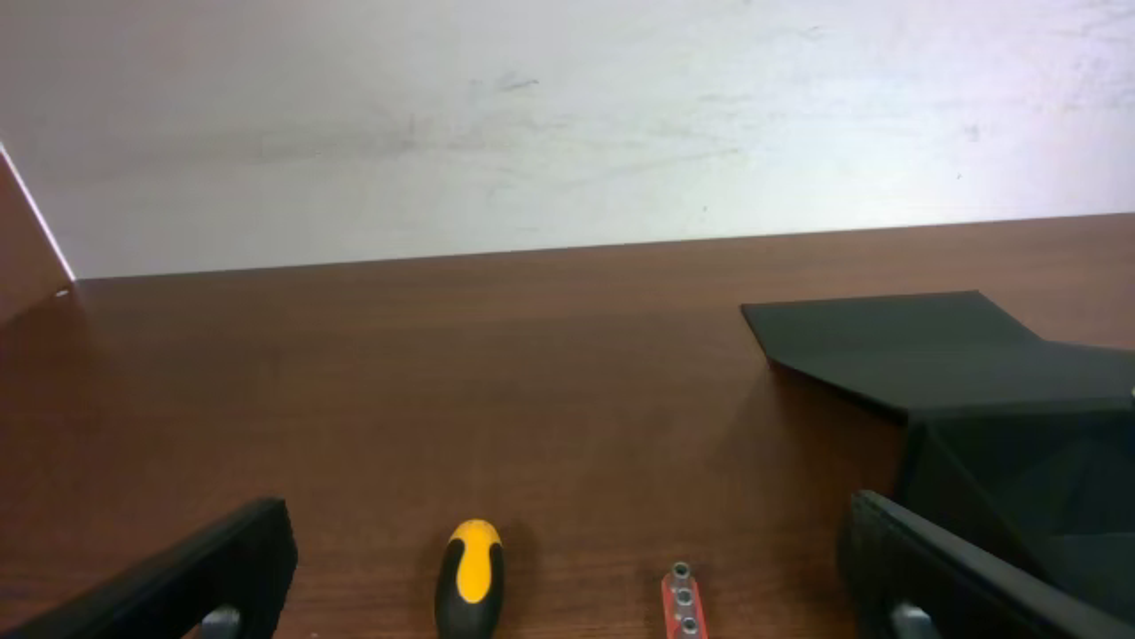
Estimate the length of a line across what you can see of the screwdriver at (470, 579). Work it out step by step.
True span ≈ 2.7 cm
Edge pixels: (438, 579), (502, 579)
Span in pixels = 502 - 438 = 64 px
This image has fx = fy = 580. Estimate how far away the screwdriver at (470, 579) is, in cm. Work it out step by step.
Depth = focal length · true span / span in pixels = 580 · 2.7 / 64 = 24.5 cm
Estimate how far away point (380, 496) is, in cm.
32.8
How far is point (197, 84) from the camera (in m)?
0.525
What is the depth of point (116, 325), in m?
0.520
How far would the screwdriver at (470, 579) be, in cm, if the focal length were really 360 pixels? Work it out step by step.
Depth = focal length · true span / span in pixels = 360 · 2.7 / 64 = 15.2 cm
